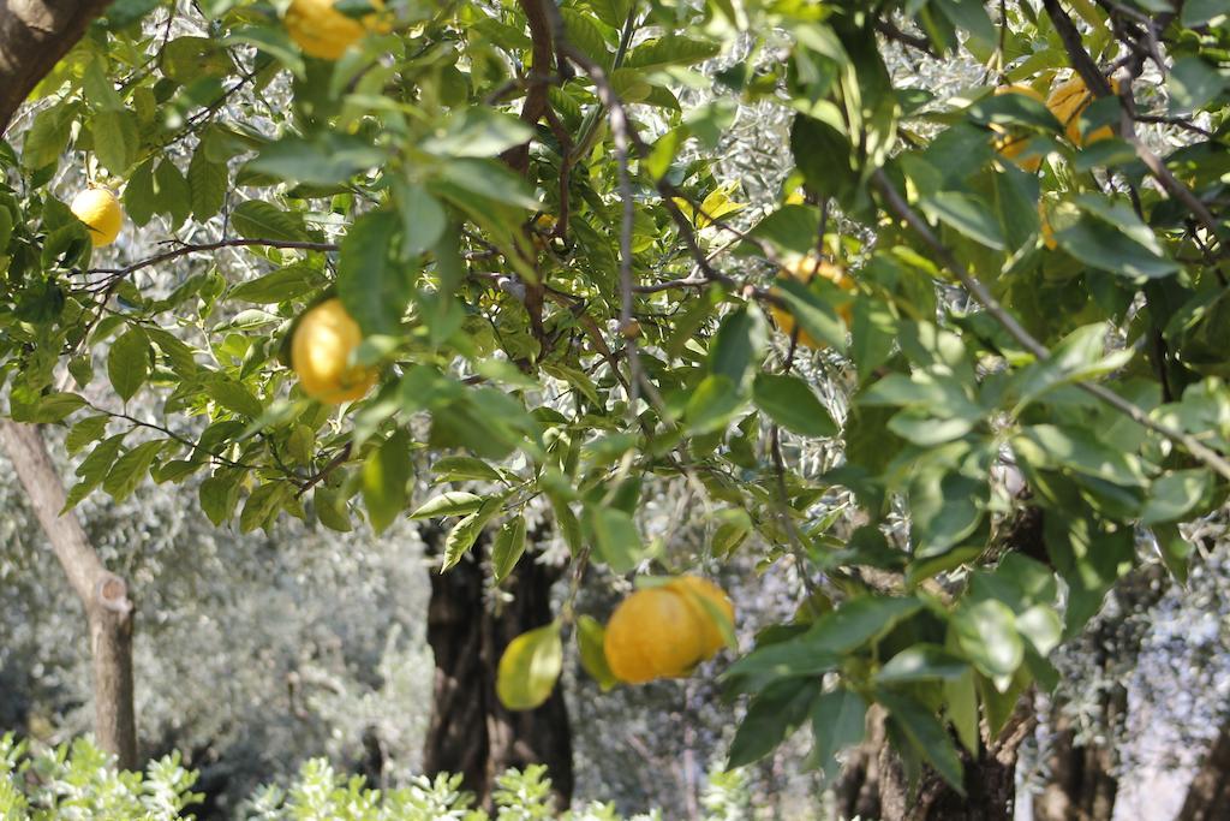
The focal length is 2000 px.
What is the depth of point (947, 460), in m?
1.478
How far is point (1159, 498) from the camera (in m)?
1.482
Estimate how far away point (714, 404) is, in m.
1.529
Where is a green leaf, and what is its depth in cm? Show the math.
Location: (318, 159)
Endpoints: (248, 164), (388, 154)
Apparent size = √((388 - 248)² + (164 - 154)²) = 140 px
Physical size ≈ 10.0 cm
Distance = focal length · physical size / apparent size = 2000 · 10.0 / 140 = 142.9 cm
